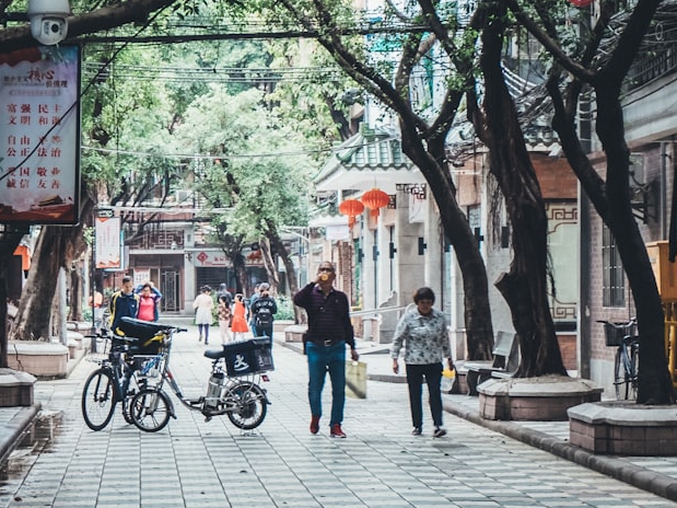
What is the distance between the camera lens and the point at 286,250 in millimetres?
59060

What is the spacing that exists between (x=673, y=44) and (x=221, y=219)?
49.8 metres

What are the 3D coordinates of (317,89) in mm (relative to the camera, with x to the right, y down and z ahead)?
(-408, -3214, 30423)

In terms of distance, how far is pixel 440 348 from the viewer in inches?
734

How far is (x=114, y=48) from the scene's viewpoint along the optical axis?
79.9 ft

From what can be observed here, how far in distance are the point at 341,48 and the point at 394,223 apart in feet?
70.8

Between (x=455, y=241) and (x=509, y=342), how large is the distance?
2.53 meters

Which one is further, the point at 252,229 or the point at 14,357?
the point at 252,229

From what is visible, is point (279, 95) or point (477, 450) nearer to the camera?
point (477, 450)

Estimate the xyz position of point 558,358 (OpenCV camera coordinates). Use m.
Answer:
(2.79, 1.33, 19.87)

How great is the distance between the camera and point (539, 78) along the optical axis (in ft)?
87.7

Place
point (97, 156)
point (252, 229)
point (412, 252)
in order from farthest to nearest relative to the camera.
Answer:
point (252, 229) → point (412, 252) → point (97, 156)

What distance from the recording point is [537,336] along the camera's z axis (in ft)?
65.0

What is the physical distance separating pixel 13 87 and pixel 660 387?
6.92m

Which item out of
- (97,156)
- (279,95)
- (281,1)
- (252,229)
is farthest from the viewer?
(252,229)

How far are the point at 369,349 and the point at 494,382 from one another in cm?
1752

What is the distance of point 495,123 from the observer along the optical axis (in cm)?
2038

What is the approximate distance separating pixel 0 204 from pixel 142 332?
6781 mm

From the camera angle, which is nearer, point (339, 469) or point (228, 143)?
point (339, 469)

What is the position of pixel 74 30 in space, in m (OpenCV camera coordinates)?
(-1.99, -1.69, 11.70)

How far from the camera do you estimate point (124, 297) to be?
29274 mm

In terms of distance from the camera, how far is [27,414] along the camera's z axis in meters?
20.8

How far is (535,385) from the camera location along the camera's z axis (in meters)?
19.6
